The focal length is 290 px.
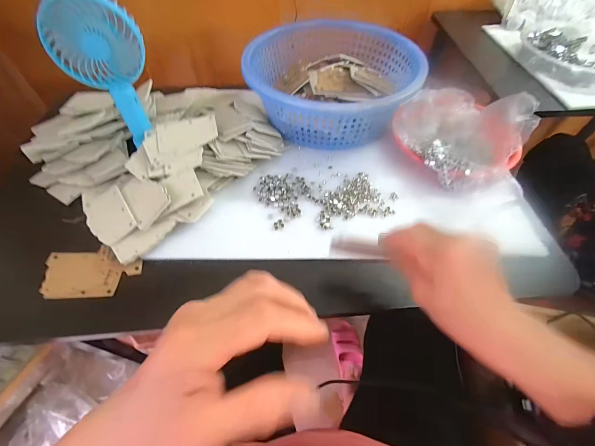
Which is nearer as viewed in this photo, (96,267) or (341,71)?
(96,267)

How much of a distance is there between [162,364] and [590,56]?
0.997 metres

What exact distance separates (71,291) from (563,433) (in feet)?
1.652

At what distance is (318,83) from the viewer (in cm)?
42.7

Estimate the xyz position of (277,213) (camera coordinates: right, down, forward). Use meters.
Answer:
(-0.028, -0.014, 0.397)

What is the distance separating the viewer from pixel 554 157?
47.55 inches

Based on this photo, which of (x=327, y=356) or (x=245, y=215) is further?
(x=327, y=356)

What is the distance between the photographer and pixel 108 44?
33.9cm

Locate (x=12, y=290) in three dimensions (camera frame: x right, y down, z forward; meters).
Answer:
(-0.397, 0.094, 0.397)

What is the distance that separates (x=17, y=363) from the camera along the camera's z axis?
0.757m

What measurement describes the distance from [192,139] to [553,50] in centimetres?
77.0

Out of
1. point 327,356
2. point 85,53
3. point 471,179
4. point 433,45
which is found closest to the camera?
point 85,53

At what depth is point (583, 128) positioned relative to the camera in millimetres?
1104

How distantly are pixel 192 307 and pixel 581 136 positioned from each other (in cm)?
153.0

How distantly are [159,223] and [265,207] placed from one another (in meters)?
0.138

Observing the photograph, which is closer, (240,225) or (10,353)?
(240,225)

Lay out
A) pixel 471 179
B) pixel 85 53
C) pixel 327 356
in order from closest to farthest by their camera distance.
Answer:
pixel 85 53 < pixel 471 179 < pixel 327 356

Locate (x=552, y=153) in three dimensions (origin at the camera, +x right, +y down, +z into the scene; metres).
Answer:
(1.088, -0.295, 1.220)

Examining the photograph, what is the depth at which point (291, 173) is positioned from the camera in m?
0.437

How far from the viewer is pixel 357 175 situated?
43.6cm

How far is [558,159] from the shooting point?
3.900ft

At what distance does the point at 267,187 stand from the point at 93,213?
23.8 cm

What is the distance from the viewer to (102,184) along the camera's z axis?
41.3 centimetres
